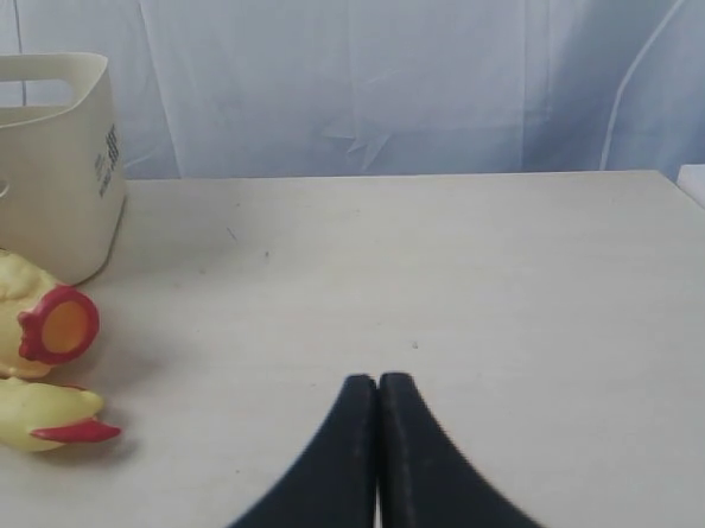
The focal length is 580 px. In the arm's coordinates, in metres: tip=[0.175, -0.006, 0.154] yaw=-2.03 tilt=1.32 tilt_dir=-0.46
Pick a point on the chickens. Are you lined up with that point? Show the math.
Chickens: at (42, 415)
Where the gripper would land, going straight down: below the image
Error right in the image ≈ -0.182 m
Error up in the image ≈ 0.141 m
Image right, in the arm's axes = (cos(yaw), sin(yaw)) = (cos(-2.03), sin(-2.03)) = (-0.443, -0.896)
Image up, in the arm's axes = (-sin(yaw), cos(yaw)) = (0.896, -0.443)
Move = error right × image right + error up × image up = -0.182 × (-0.443, -0.896) + 0.141 × (0.896, -0.443) = (0.207, 0.101) m
Goal = tip + move = (0.175, -0.006) + (0.207, 0.101) = (0.382, 0.095) m
Distance to move = √(0.207² + 0.101²) = 0.230 m
Lined up (within 0.02 m)? 0.230 ≥ 0.02, so no
